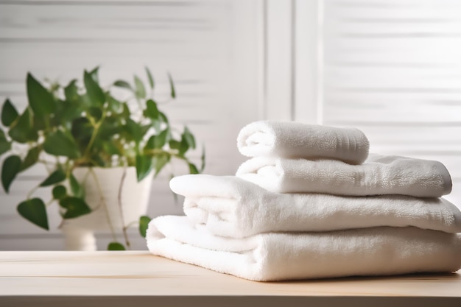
From the camera's point of view, is the white terry towel at (350, 176) more than 1.5 m away? Return a boolean.
Answer:
false
The spot at (388, 121) or the green leaf at (39, 97): which one is farther away from the camera? Answer in a sentence.
Answer:
Given the spot at (388, 121) and the green leaf at (39, 97), the farther one from the lens is the spot at (388, 121).
What's the straight distance from the spot at (95, 135) over to the white terry towel at (350, 176)? Answer in a sentence.
Answer:
The real-world distance between the spot at (95, 135) and the white terry towel at (350, 176) is approximately 0.57 m.
i need the depth for the spot at (149, 60)
Answer in a sentence.
Answer:
The depth at the spot at (149, 60) is 1.73 m.
I'd like the distance from the camera to the white ceramic planter at (107, 205). Answer in a sentence.
Answer:
The camera is separated from the white ceramic planter at (107, 205) by 1.56 m.
In this picture, how far from the camera is the spot at (95, 135)? Answer in a sentence.
Answer:
The distance between the lens and the spot at (95, 135) is 1.53 m.
What is the distance between the camera and the spot at (42, 220)? Answer in a sentence.
Answer:
From where the picture was taken, the spot at (42, 220) is about 1.49 m away.
